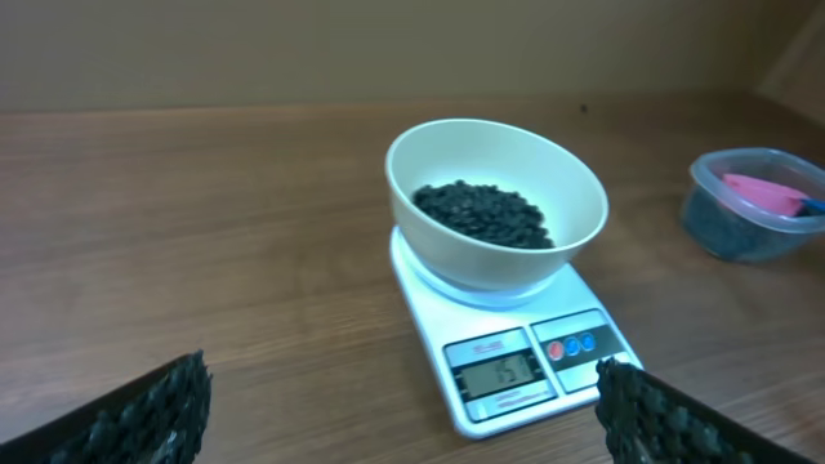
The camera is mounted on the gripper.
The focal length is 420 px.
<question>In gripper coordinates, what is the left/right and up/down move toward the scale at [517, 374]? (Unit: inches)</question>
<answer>2.8 inches right, then 5.6 inches down</answer>
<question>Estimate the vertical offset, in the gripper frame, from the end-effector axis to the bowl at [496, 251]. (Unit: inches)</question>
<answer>2.0 inches down</answer>
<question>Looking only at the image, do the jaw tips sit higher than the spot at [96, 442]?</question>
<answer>Yes</answer>
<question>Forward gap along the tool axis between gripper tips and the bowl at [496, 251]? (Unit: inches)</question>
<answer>6.0 inches</answer>
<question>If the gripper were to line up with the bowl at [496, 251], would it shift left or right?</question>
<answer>Right</answer>
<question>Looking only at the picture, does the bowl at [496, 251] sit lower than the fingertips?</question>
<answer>No</answer>
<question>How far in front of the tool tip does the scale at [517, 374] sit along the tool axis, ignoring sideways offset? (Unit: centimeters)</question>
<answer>14.5 centimeters</answer>
